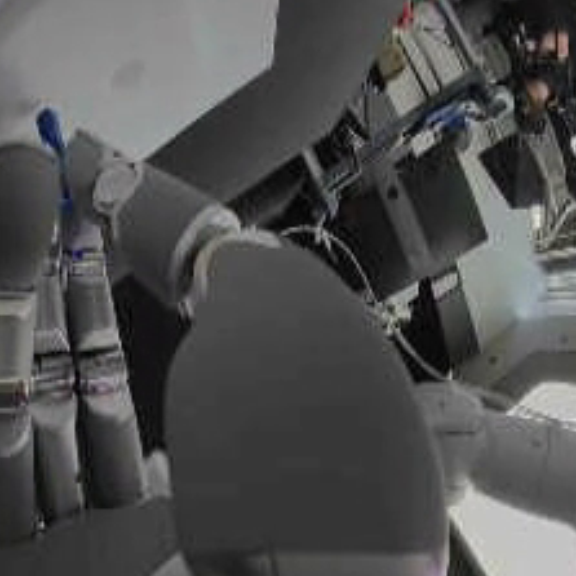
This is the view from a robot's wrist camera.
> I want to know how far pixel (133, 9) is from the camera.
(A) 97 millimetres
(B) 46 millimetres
(A) 97 millimetres
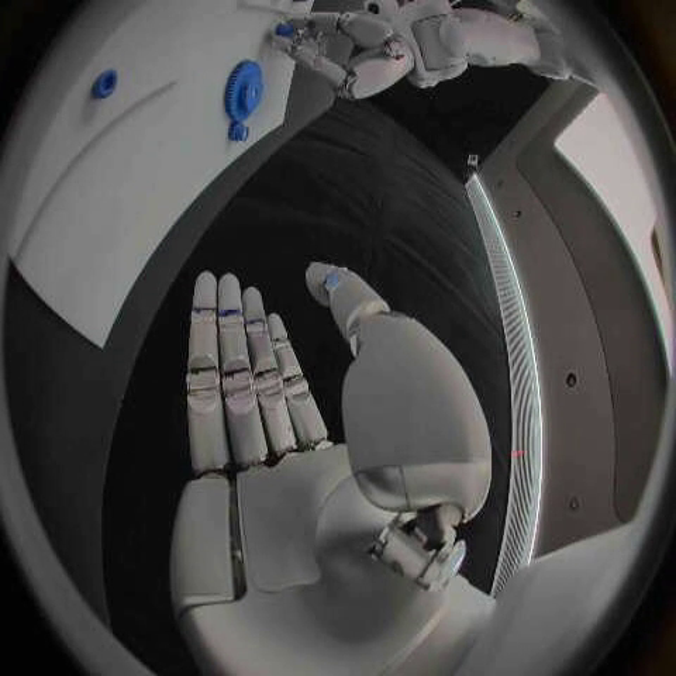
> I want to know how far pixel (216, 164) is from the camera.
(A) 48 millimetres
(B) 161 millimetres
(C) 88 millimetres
(B) 161 millimetres
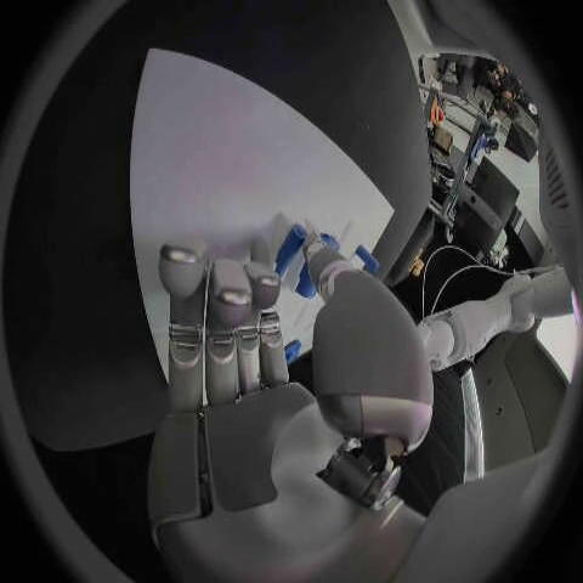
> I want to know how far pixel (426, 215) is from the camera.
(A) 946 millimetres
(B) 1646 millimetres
(A) 946 millimetres
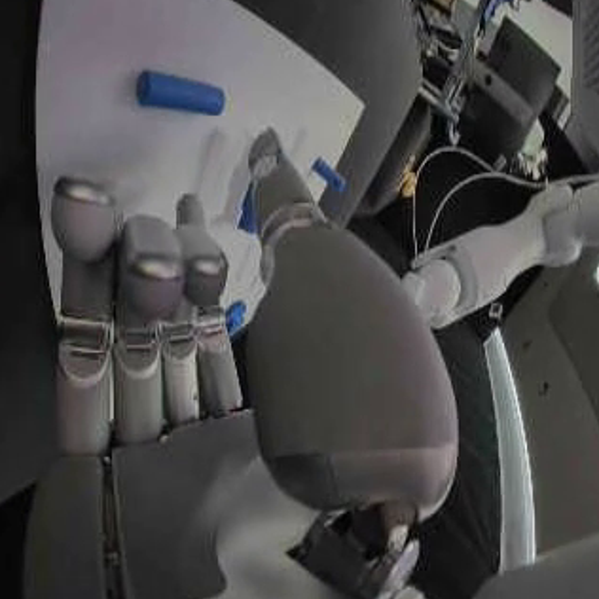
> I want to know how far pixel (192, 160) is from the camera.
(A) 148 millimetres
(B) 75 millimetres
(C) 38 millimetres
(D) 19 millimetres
(A) 148 millimetres
